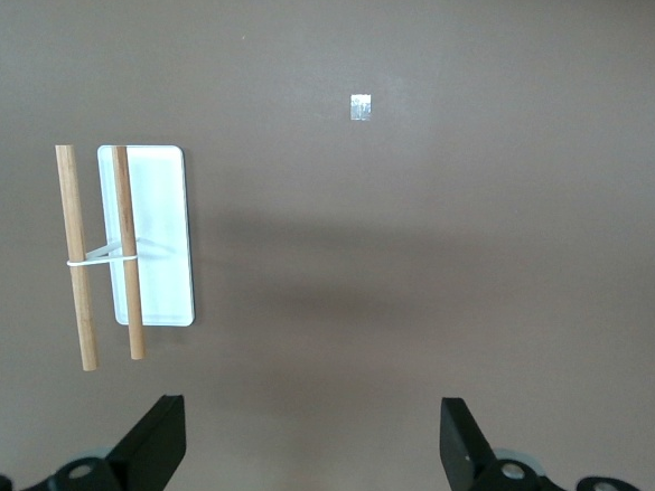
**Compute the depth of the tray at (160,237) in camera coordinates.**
0.575 m.

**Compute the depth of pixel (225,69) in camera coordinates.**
0.527 m.

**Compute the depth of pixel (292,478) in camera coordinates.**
0.655 m.

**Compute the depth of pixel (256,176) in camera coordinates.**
0.555 m.

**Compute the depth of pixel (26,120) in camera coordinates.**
0.553 m.

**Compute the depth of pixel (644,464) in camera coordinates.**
0.622 m.

